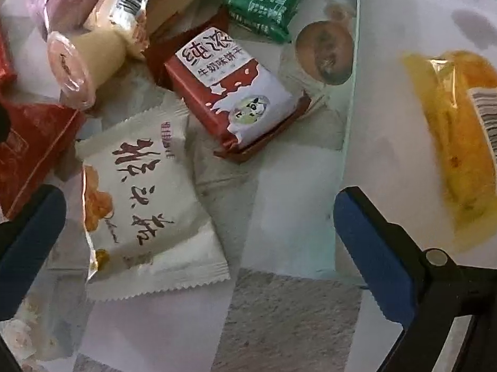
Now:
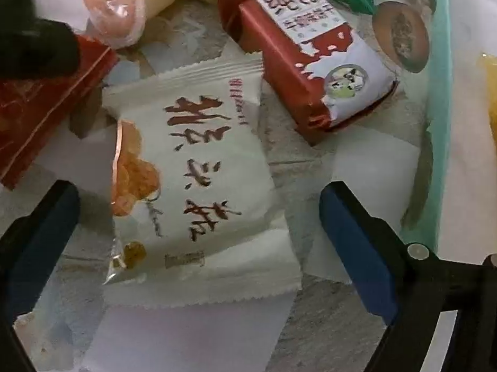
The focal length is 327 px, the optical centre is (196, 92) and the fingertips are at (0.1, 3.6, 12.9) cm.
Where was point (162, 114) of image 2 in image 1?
[111, 156]
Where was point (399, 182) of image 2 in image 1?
[322, 184]
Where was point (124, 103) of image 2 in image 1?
[85, 152]
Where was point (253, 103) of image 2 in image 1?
[179, 139]
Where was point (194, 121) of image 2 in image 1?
[134, 159]
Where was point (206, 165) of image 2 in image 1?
[145, 189]
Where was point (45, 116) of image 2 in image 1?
[35, 168]
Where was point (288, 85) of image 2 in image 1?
[206, 120]
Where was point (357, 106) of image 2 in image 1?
[261, 129]
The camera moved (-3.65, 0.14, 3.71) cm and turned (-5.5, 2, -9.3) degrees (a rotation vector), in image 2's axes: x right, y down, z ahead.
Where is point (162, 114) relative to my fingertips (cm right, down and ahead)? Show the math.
Same point in image 1: (111, 156)
Lens distortion: small
Without the rotation = (111, 156) rotated by (5.5, -2, 9.3) degrees = (93, 109)
Disparity in x = 93 - 162 = -69 px
Pixels from centre = 93 - 196 = -103 px
Depth = (focal length * move right - pixels from centre * move ahead) / disparity = (327 * (-3.65) - (-103) * 3.71) / (-69) = (-1193.55 - (-382.13)) / (-69) = -811.42 / (-69) = 11.8 cm
Right of the camera = (x - centre x) * depth / focal length = (162 - 196) * 11.8 / 327 = -1.2 cm
Down from the camera = (y - centre y) * depth / focal length = (114 - 92) * 11.8 / 327 = 0.8 cm
Offset = (right, down, depth) - fingertips = (-1.2, 0.8, 11.8) - (0.1, 3.6, 12.9) = (-1.3, -2.8, -1.1) cm
Would the fingertips close on that exact spot? no
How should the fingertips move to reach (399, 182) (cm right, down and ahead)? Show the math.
Same point in image 1: (322, 184)
Lens distortion: too large to triangulate
Depth by eye: about 11.6 cm
Right of the camera: about 8.6 cm
Down from the camera: about 3.9 cm
Offset = (right, down, depth) - fingertips = (8.6, 3.9, 11.6) - (0.1, 3.6, 12.9) = (8.5, 0.3, -1.3) cm
Would the fingertips close on that exact spot? no
